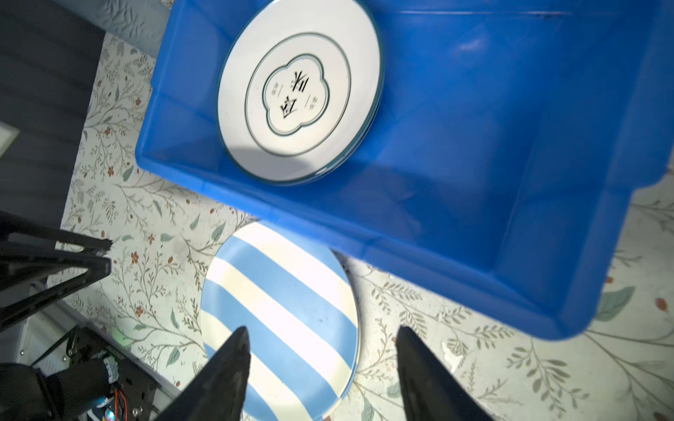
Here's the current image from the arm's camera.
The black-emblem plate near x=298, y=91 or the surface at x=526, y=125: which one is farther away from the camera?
black-emblem plate near x=298, y=91

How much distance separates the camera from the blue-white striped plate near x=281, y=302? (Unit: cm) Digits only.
26.8

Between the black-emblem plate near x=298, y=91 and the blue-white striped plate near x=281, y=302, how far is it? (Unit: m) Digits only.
0.221

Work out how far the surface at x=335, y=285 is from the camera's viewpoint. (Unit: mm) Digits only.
241

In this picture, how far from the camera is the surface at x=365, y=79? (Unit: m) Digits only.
0.220

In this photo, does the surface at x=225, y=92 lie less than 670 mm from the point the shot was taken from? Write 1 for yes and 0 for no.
1

